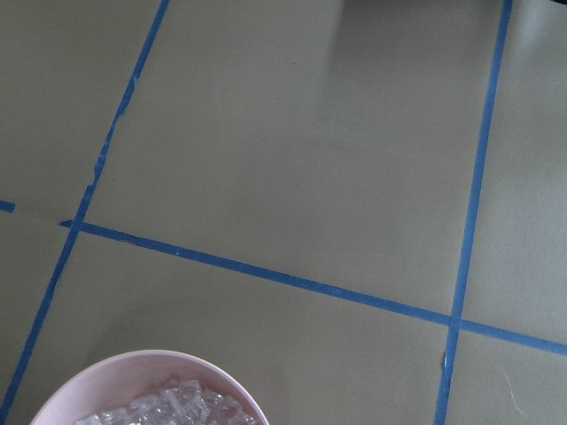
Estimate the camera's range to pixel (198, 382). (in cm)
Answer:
36.6 centimetres
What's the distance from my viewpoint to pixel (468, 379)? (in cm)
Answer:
39.3 centimetres
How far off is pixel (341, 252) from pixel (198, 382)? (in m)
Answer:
0.184 metres
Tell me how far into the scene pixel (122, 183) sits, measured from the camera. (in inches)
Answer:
17.4 inches
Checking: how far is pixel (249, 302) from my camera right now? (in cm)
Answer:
41.3 centimetres
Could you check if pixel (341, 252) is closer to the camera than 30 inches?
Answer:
yes
